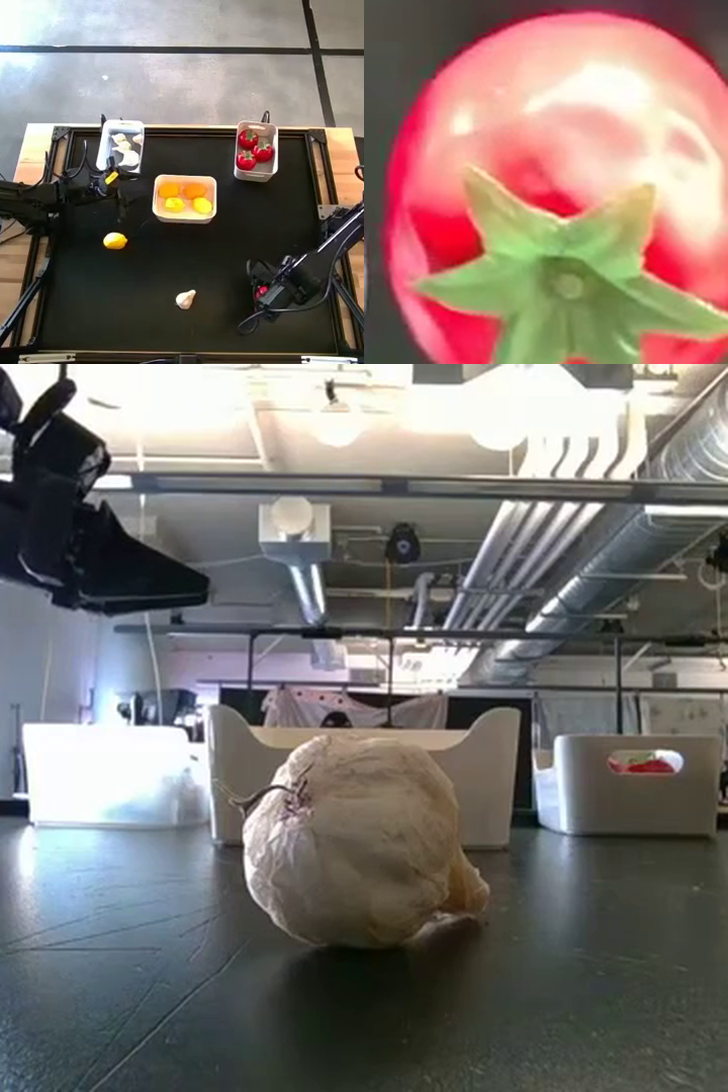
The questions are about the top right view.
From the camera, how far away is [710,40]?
157 millimetres

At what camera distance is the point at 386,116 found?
6.83 inches

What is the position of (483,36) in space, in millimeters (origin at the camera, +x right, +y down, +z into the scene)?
(-13, -32, 163)

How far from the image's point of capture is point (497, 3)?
0.524 feet

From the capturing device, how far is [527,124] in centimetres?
11.0

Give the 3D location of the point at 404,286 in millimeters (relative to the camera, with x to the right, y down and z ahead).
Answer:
(-23, 17, 123)

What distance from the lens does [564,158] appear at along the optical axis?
0.357ft

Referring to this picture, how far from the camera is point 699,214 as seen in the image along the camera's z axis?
113 millimetres

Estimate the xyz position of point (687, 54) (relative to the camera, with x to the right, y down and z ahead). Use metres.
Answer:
(0.023, -0.021, 0.123)

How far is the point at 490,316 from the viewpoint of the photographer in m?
0.12

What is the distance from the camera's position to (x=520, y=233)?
108 millimetres

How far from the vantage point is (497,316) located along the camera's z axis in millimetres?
116
